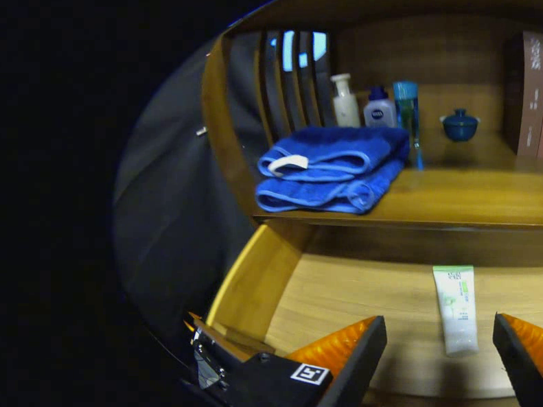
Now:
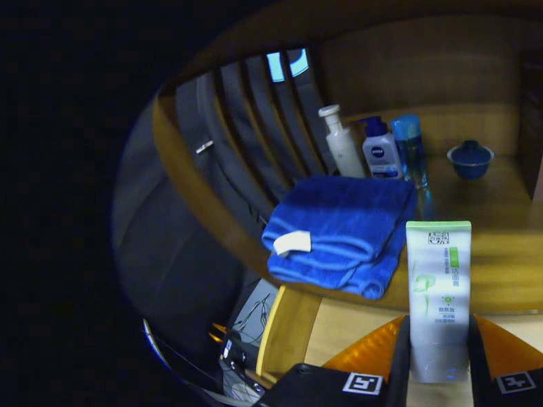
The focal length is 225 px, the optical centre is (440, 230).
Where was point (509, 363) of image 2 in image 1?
on the gripper
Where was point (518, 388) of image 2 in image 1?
on the gripper
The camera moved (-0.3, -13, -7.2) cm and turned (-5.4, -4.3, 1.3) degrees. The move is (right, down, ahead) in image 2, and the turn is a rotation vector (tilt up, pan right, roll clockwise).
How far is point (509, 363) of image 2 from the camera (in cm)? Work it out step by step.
In image 1: it moves with the camera, so can't triangulate
Depth ≈ 7.8 cm
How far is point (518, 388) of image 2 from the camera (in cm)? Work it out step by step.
In image 1: it moves with the camera, so can't triangulate
Depth ≈ 5.5 cm
